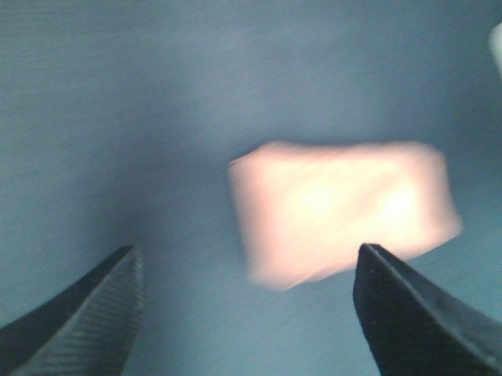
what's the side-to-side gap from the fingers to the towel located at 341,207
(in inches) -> 3.5 in right
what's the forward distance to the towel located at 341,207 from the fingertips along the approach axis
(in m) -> around 0.223 m
